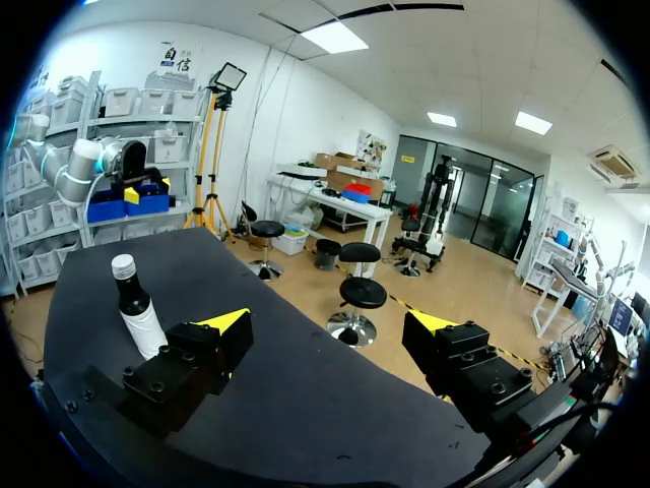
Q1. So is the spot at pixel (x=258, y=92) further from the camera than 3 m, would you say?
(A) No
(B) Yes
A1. (A)

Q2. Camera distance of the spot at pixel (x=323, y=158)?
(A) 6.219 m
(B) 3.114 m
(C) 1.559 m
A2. (B)

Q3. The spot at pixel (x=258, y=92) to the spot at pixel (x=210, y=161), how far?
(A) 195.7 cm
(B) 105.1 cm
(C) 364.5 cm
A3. (B)

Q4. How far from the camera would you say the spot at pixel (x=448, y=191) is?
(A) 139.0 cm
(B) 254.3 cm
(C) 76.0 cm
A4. (B)

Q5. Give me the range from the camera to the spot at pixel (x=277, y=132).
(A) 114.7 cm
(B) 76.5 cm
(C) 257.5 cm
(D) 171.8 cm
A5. (C)

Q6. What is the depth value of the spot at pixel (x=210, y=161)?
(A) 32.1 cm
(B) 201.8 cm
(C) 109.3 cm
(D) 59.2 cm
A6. (B)

